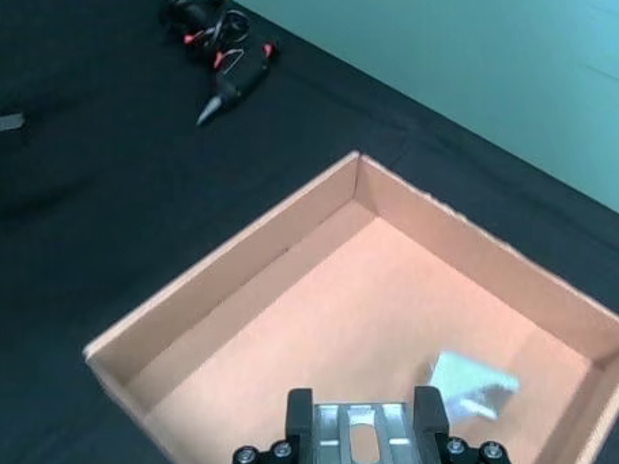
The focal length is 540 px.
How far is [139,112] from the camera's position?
0.42 metres

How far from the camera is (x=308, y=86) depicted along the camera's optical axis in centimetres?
46.0

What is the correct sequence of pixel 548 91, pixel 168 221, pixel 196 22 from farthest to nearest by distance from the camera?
pixel 548 91 → pixel 196 22 → pixel 168 221

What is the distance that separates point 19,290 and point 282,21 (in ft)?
2.47

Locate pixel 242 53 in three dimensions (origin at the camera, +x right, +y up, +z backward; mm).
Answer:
(-55, 148, -441)

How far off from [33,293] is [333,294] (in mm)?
175

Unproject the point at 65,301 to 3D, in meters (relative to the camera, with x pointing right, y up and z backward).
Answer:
(-0.140, -0.040, -0.312)

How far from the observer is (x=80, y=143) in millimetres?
397

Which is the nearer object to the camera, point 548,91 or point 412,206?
point 412,206

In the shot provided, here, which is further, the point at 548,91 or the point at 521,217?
the point at 548,91

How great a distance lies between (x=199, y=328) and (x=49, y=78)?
27.6 centimetres

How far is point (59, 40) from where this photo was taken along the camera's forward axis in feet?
1.58

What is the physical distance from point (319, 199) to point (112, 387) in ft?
0.53

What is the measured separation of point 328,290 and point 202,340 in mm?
80

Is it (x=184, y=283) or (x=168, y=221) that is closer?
(x=184, y=283)

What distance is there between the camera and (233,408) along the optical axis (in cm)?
27.6

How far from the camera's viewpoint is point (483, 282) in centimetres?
33.2

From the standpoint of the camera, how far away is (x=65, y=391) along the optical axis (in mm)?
278

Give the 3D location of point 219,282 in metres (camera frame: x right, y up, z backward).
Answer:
(-0.050, -0.028, -0.304)

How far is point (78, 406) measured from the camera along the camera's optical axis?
0.27 m

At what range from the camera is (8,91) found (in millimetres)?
431

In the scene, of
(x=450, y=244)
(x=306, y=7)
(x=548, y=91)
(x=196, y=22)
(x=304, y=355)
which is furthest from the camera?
(x=306, y=7)

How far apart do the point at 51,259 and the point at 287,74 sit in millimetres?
251
